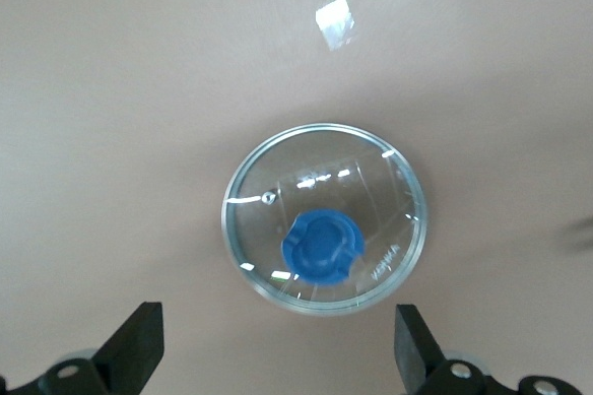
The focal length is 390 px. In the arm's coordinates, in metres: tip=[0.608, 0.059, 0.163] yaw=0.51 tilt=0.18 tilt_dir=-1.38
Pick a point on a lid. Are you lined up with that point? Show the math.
Lid: pixel (325, 217)
Where the gripper would land: (304, 183)
Offset right in the image ≈ 0.018 m
Offset up in the image ≈ -0.016 m
Image right, in the arm's axes = (cos(yaw), sin(yaw)) = (cos(0.51), sin(0.51)) = (0.873, 0.488)
Image up, in the arm's axes = (-sin(yaw), cos(yaw)) = (-0.488, 0.873)
Move = offset right × image right + offset up × image up = 0.018 × (0.873, 0.488) + (-0.016) × (-0.488, 0.873) = (0.024, -0.005) m
Target = tip + move = (0.608, 0.059) + (0.024, -0.005) = (0.632, 0.054) m
Length of the move = √(0.024² + (-0.005)²) = 0.025 m
Lined up (within 0.02 m)? 0.025 ≥ 0.02, so no
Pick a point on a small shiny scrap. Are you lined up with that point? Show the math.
Small shiny scrap: pixel (333, 22)
Where the gripper would land: (304, 183)
Offset right in the image ≈ 0.024 m
Offset up in the image ≈ 0.130 m
Image right, in the arm's axes = (cos(yaw), sin(yaw)) = (cos(0.51), sin(0.51)) = (0.873, 0.488)
Image up, in the arm's axes = (-sin(yaw), cos(yaw)) = (-0.488, 0.873)
Move = offset right × image right + offset up × image up = 0.024 × (0.873, 0.488) + 0.130 × (-0.488, 0.873) = (-0.042, 0.125) m
Target = tip + move = (0.608, 0.059) + (-0.042, 0.125) = (0.566, 0.184) m
Length of the move = √((-0.042)² + 0.125²) = 0.132 m
Lined up (within 0.02 m)? 0.132 ≥ 0.02, so no
